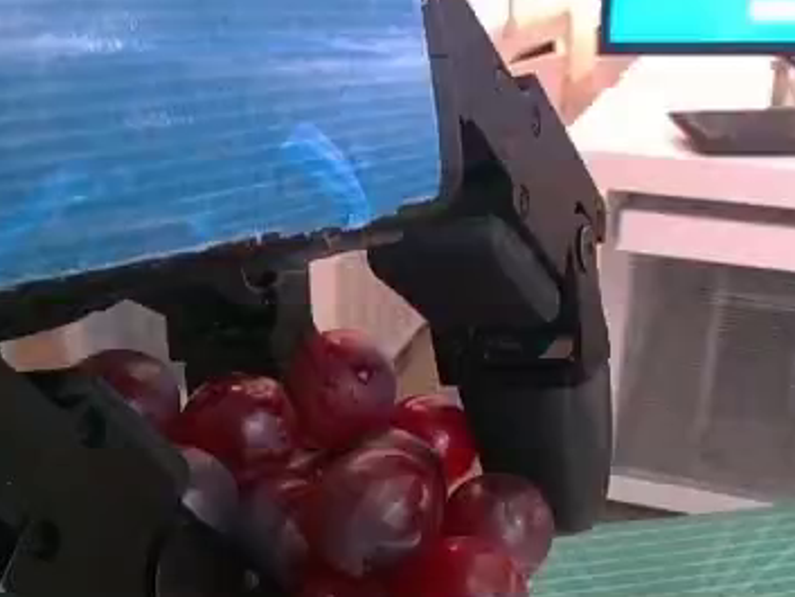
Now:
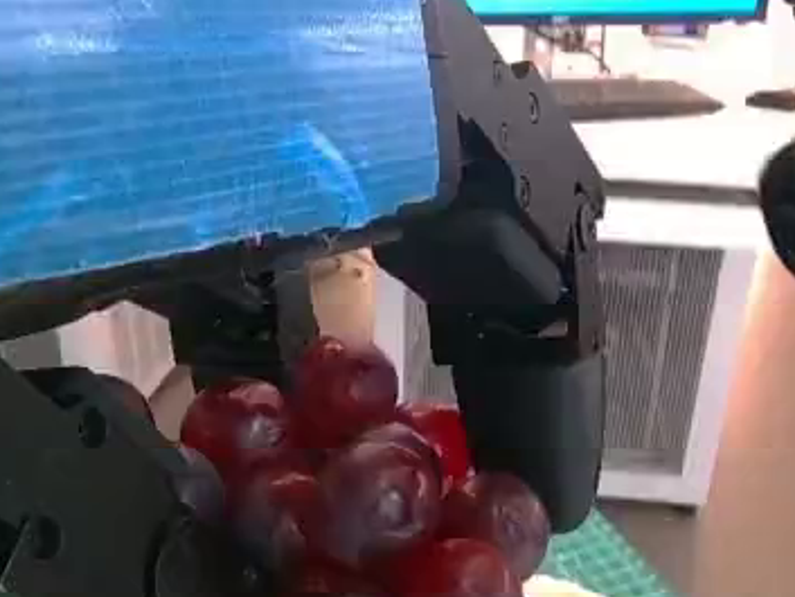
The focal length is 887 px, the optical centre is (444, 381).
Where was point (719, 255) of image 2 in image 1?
out of view
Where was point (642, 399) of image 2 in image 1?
out of view
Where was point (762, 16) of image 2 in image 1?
out of view
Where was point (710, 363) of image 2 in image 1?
out of view
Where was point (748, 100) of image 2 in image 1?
out of view
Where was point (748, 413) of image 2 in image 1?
out of view
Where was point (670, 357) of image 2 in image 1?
out of view
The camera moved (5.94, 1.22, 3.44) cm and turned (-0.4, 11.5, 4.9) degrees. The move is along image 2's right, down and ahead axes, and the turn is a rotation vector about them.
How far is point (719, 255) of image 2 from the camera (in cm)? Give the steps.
Same point in image 1: out of view, so can't triangulate
Estimated depth ≈ 150.2 cm
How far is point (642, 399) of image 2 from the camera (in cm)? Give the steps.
Same point in image 1: out of view, so can't triangulate
Estimated depth ≈ 164.5 cm
